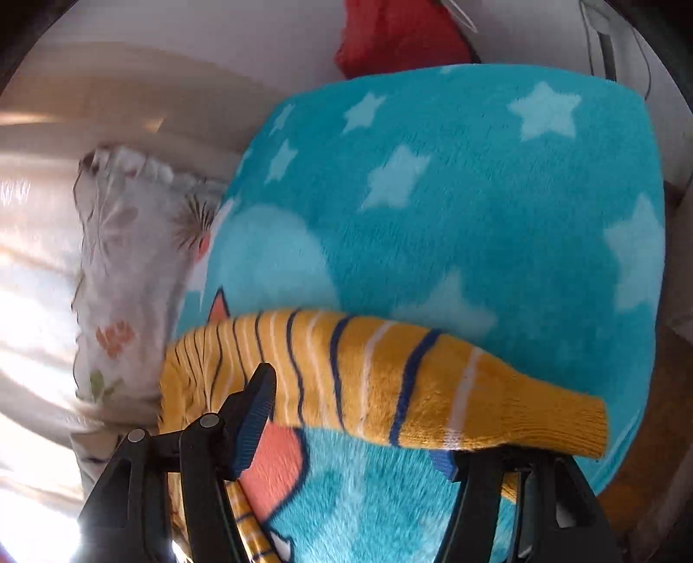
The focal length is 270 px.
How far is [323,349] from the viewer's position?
0.124 m

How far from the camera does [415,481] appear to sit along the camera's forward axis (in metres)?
0.102

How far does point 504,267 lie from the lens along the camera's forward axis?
0.102 metres

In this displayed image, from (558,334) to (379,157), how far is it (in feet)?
0.512

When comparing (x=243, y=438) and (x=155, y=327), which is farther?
(x=155, y=327)

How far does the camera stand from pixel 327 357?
12.2 centimetres

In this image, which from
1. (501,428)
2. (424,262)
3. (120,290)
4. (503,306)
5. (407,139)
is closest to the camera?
(501,428)

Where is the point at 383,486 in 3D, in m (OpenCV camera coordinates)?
(0.021, 0.098, 0.111)

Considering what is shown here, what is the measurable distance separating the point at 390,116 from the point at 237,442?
0.223 meters

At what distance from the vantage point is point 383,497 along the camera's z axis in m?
0.109

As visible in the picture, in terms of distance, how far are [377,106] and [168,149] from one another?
0.322m

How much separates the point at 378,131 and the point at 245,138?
0.316 metres

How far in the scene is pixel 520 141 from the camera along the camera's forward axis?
0.103 m

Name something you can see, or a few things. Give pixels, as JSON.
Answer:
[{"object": "sleeve cuff", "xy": [562, 428]}]

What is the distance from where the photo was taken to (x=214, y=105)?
30.7 cm

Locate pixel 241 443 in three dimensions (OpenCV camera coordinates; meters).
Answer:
(-0.030, 0.044, 0.067)

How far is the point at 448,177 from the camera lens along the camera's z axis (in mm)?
130

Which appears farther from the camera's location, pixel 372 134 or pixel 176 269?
pixel 176 269
